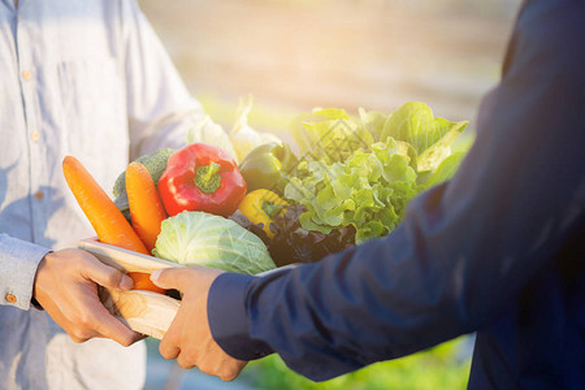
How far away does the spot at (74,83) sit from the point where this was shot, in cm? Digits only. 105.1
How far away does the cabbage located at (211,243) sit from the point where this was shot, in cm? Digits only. 82.4
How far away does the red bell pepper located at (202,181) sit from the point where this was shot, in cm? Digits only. 87.6
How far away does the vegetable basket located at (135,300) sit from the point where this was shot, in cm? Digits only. 82.5
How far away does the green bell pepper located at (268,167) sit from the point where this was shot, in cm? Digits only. 89.8
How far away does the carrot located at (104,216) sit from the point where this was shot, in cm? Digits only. 85.6
